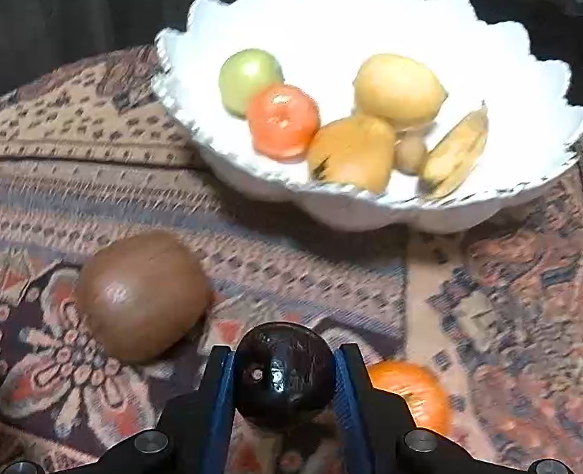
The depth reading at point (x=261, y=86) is 0.274 meters.
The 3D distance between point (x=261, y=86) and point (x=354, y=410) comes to 0.231 meters.
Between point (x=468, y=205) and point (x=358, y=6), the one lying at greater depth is point (x=358, y=6).
